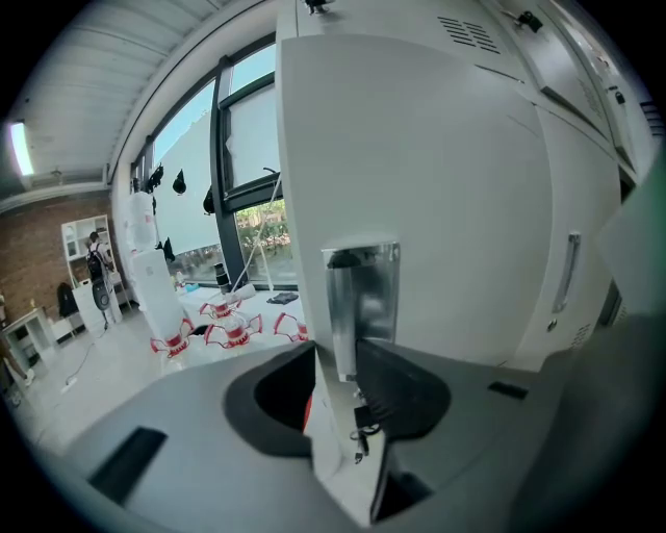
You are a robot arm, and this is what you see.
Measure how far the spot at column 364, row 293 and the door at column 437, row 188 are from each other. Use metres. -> ~0.081 m
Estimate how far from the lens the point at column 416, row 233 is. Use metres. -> ~0.089 m
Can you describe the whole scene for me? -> A wide, fisheye view shows a dark gripper in front of a white cabinet, with a shiny silver piece between the gripper and the panel. To the left are several red and clear objects near tall dark-framed windows. Farther back there are white shelves, a person and a bright ceiling light.
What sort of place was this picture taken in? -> It looks like an indoor workshop or lab space with large windows.
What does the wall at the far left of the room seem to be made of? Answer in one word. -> Brick
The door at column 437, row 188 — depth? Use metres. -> ~0.083 m
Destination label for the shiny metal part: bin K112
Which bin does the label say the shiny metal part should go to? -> Bin K112
